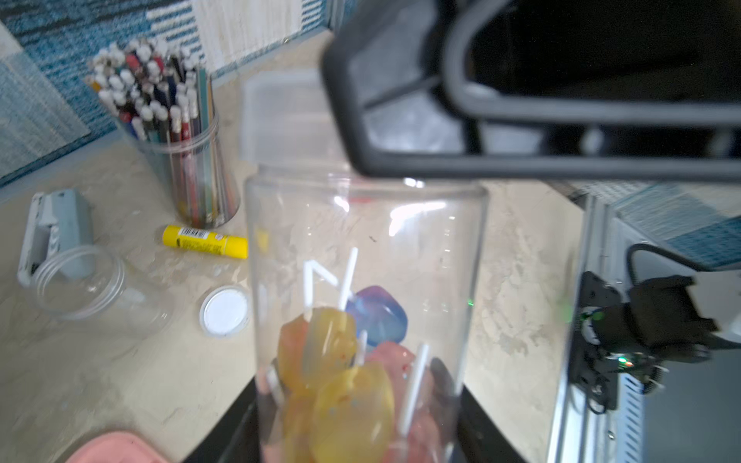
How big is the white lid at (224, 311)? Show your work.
Real size ≈ 5.3 cm
Edges: (200, 311), (248, 311)
Size in pixels = 248 - 200 = 48 px
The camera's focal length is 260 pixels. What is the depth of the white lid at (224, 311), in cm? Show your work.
Distance = focal length × real size / size in pixels = 260 × 5.3 / 48 = 28.7 cm
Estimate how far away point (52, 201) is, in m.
0.285
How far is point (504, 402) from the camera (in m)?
0.335
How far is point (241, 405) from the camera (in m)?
0.071
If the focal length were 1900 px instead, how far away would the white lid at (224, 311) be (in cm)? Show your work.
Distance = focal length × real size / size in pixels = 1900 × 5.3 / 48 = 209.8 cm
